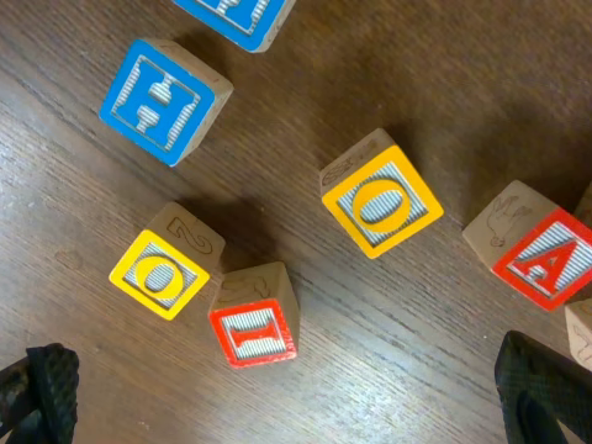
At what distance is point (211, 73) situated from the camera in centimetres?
13.9

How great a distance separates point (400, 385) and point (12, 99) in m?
0.219

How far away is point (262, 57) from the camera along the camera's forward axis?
0.146 meters

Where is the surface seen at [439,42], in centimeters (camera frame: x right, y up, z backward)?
(5.0, 6.2, -14.1)

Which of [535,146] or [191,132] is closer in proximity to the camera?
[191,132]

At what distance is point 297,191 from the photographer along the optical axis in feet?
0.544

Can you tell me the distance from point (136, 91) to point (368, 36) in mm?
81

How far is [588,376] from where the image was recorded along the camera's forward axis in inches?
2.85

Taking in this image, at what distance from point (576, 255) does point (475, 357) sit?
78 millimetres

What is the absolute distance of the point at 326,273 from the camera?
181 millimetres

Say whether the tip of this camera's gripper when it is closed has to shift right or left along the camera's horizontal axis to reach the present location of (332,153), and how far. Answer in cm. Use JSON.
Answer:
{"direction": "right", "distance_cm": 2.0}

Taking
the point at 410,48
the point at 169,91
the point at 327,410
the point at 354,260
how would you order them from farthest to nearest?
the point at 327,410, the point at 354,260, the point at 410,48, the point at 169,91

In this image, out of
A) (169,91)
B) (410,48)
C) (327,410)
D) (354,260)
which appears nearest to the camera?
(169,91)

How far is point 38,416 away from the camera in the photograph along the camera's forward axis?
7.4 cm

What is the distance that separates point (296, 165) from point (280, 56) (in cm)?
4.2

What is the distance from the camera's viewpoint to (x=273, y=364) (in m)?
0.204

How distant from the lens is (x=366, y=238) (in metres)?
0.140

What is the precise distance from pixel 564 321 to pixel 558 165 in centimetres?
7.4

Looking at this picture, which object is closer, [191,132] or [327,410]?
[191,132]

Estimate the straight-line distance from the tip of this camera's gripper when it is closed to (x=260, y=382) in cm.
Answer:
12.5

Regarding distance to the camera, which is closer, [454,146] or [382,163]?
[382,163]

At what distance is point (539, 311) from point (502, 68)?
0.353ft

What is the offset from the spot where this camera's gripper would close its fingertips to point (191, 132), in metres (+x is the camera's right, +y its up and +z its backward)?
(-0.028, 0.063, -0.032)

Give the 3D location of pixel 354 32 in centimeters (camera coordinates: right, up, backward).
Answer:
(2.0, 6.6, -14.1)

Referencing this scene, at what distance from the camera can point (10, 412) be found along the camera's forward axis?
0.067 meters

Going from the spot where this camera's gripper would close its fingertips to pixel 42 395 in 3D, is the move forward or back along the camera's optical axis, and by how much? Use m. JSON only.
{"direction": "back", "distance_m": 0.021}

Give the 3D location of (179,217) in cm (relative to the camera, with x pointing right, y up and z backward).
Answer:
(-4.8, 0.2, -16.2)
